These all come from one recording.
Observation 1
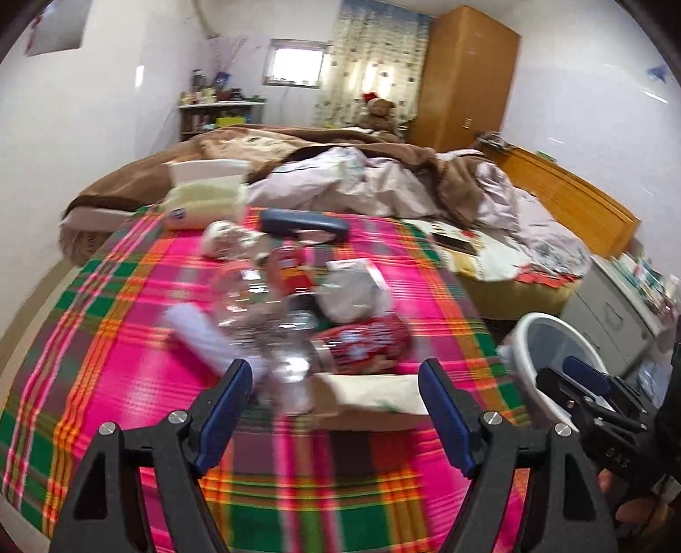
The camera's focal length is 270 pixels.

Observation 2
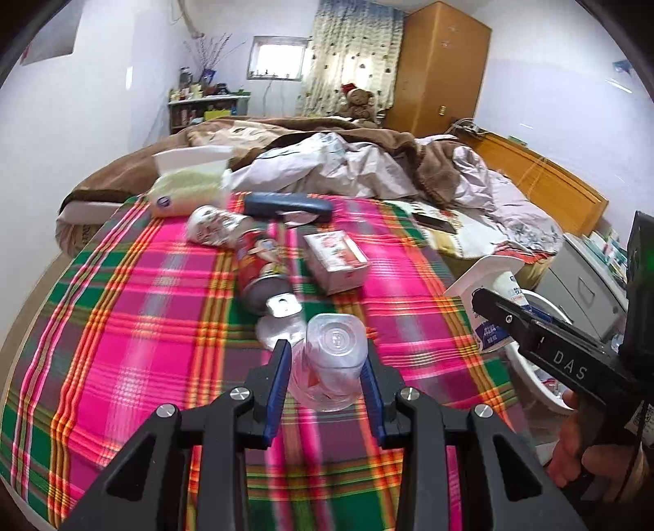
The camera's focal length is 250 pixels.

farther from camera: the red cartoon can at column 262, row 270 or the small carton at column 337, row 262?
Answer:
small carton
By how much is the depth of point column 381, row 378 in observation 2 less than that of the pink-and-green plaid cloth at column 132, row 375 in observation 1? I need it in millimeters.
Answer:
89
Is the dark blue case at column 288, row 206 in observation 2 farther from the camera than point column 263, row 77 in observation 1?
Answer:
no
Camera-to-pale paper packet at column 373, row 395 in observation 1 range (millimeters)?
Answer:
155
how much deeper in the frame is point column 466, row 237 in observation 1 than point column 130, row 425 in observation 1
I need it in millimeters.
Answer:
726
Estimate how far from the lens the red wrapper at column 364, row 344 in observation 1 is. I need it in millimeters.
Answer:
205
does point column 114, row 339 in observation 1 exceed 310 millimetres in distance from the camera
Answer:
no
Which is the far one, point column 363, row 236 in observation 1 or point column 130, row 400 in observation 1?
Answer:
point column 363, row 236 in observation 1
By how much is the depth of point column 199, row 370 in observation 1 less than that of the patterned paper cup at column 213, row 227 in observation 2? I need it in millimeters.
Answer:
97
